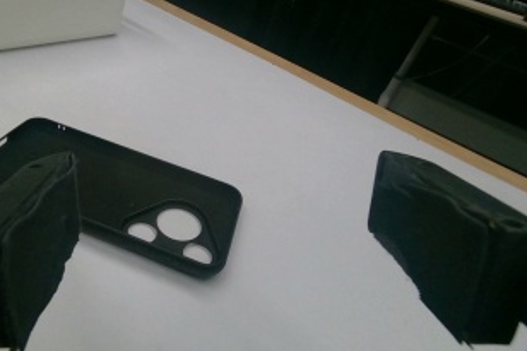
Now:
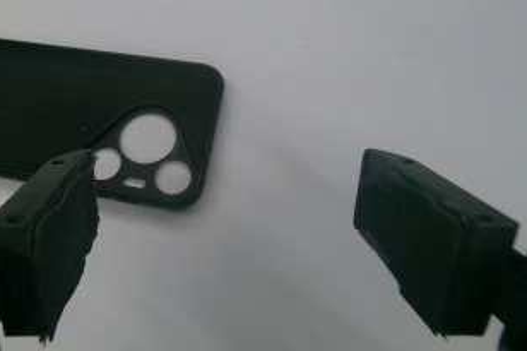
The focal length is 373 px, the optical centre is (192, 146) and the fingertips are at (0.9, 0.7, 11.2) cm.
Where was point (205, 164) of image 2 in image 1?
[226, 252]
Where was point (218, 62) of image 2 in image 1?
[237, 188]
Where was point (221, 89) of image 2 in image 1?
[240, 205]
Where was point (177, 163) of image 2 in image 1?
[201, 247]
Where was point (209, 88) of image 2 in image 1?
[231, 202]
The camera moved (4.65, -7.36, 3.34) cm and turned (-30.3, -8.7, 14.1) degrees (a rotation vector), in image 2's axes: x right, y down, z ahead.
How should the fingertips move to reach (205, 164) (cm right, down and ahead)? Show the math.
Same point in image 1: (226, 252)
Lens distortion: small
Without the rotation = (226, 252) rotated by (30.3, 8.7, -14.1) degrees = (286, 32)
Shift in y = 32 - 164 = -132 px
Pixels from centre = 32 - 146 = -114 px
Depth = (focal length · move down - pixels from centre · move ahead) / shift = (373 · (-7.36) - (-114) · 3.34) / (-132) = (-2745.28 - (-380.76)) / (-132) = -2364.52 / (-132) = 17.9 cm
Right of the camera = (x - centre x) · depth / focal length = (205 - 192) · 17.9 / 373 = 0.6 cm
Down from the camera = (y - centre y) · depth / focal length = (164 - 146) · 17.9 / 373 = 0.9 cm
From the fingertips = (right, down, depth) - fingertips = (0.6, 0.9, 17.9) - (0.9, 0.7, 11.2) = (-0.3, 0.2, 6.7) cm
Between the fingers? no
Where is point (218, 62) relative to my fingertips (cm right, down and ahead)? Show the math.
Same point in image 1: (237, 188)
Lens distortion: small
Without the rotation = (237, 188) rotated by (30.3, 8.7, -14.1) degrees = (287, -42)
Shift in y = -42 - 62 = -104 px
Pixels from centre = -42 - 146 = -188 px
Depth = (focal length · move down - pixels from centre · move ahead) / shift = (373 · (-7.36) - (-188) · 3.34) / (-104) = (-2745.28 - (-627.92)) / (-104) = -2117.36 / (-104) = 20.4 cm
Right of the camera = (x - centre x) · depth / focal length = (218 - 192) · 20.4 / 373 = 1.4 cm
Down from the camera = (y - centre y) · depth / focal length = (62 - 146) · 20.4 / 373 = -4.6 cm
From the fingertips = (right, down, depth) - fingertips = (1.4, -4.6, 20.4) - (0.9, 0.7, 11.2) = (0.5, -5.3, 9.2) cm
Between the fingers? no
